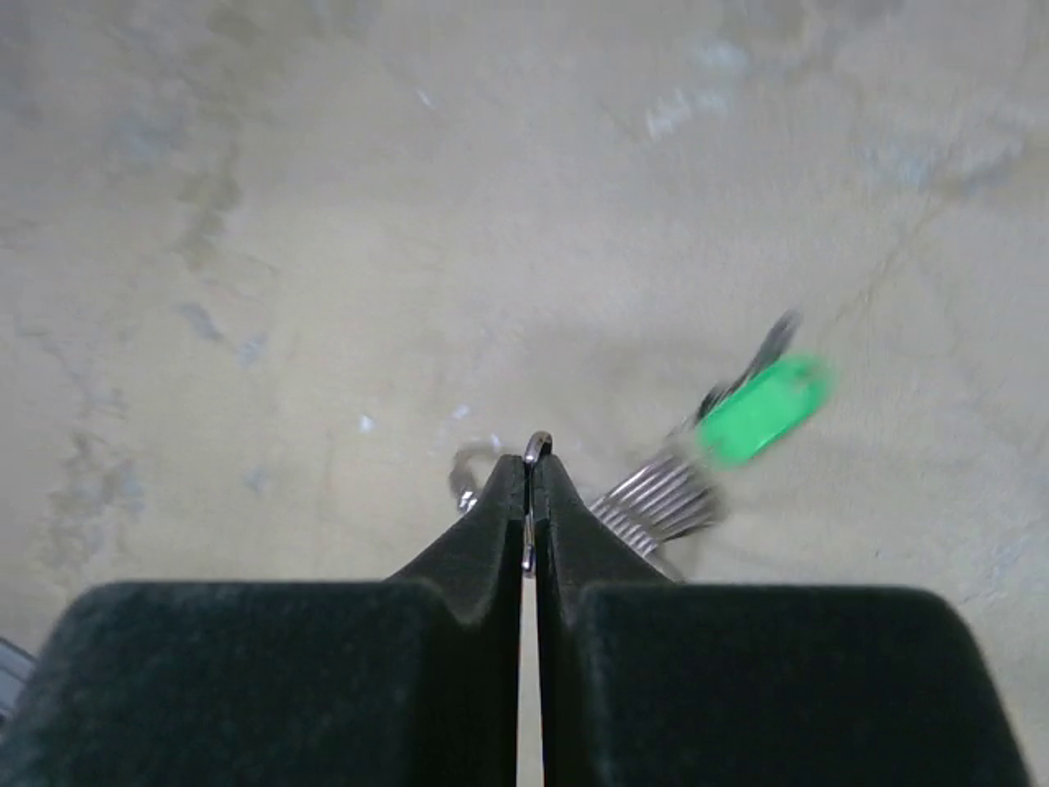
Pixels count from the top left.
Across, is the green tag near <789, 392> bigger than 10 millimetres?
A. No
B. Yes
B. Yes

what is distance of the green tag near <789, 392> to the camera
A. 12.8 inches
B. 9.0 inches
B. 9.0 inches

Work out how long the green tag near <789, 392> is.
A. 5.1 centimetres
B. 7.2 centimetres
A. 5.1 centimetres

